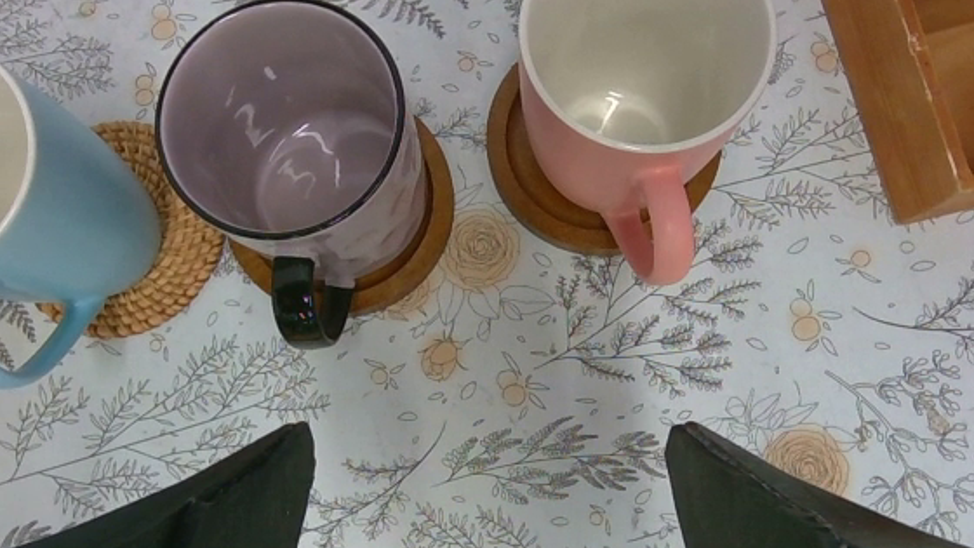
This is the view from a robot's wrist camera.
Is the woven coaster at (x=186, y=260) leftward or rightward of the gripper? Should be left.
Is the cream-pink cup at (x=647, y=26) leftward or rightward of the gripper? Should be right.
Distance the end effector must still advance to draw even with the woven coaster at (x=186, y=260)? The woven coaster at (x=186, y=260) is 16.1 centimeters ahead.
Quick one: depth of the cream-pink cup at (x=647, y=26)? I'd say 26.7 centimeters.
